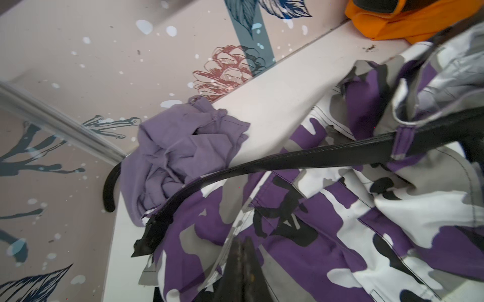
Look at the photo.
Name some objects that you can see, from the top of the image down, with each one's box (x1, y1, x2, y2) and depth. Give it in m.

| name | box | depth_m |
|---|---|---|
| orange fabric item | [345, 0, 484, 44] | 0.369 |
| purple cloth | [120, 96, 250, 226] | 0.349 |

